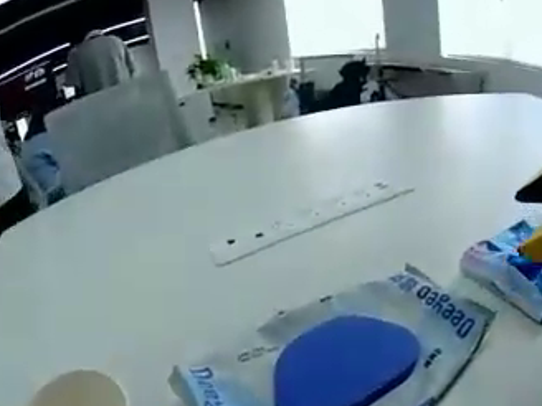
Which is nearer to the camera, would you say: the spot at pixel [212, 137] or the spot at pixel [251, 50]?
the spot at pixel [212, 137]
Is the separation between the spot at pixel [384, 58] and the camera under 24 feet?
yes
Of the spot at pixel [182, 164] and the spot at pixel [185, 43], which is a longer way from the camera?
the spot at pixel [185, 43]
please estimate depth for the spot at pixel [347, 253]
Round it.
about 1 foot
